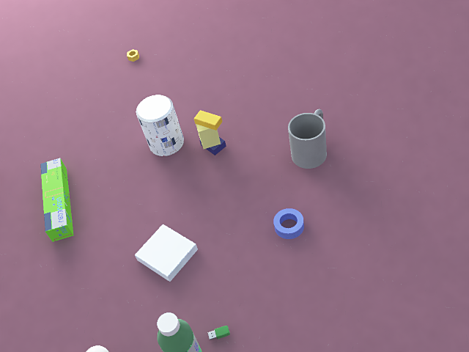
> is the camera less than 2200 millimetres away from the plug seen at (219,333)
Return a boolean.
true
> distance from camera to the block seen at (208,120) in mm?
around 1193 millimetres
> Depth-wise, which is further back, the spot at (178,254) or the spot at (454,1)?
the spot at (454,1)
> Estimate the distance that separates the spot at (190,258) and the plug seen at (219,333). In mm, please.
around 160 millimetres
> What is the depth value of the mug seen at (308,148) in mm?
around 1146 millimetres
